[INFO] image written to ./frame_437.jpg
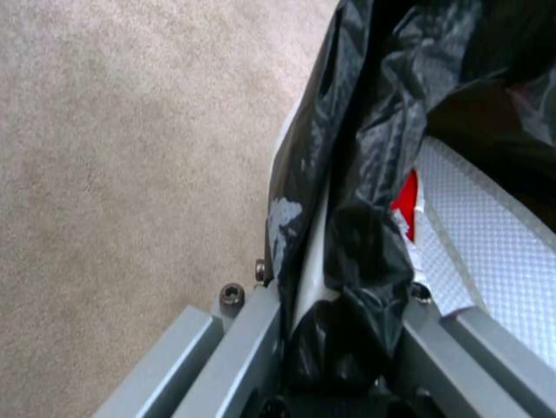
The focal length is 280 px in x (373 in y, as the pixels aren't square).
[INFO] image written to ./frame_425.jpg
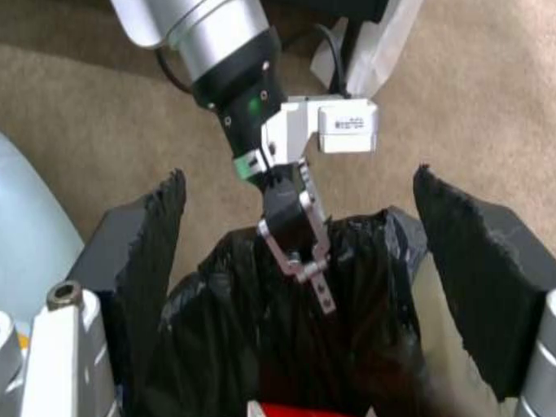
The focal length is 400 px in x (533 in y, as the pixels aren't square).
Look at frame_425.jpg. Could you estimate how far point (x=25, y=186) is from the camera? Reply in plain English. It's about 40.2 cm away.
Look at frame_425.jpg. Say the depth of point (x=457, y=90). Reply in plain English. 91.0 cm, roughly.
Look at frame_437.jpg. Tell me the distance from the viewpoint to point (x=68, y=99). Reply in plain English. 42.2 cm or so.
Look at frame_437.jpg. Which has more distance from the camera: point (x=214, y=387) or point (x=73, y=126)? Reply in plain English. The farther one is point (x=73, y=126).
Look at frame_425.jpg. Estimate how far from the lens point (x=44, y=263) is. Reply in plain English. Depth: 37.6 cm.
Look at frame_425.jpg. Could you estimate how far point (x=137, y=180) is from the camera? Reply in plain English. Somewhere near 67.1 cm.
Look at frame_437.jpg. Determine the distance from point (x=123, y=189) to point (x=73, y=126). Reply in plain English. It comes to 10.0 cm.
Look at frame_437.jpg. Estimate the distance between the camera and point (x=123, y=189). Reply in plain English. About 42.3 cm from the camera.
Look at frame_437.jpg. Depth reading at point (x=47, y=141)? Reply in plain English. The camera is 38.7 cm from point (x=47, y=141).
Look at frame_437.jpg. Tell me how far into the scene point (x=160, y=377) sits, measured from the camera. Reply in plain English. Its depth is about 7.2 cm.
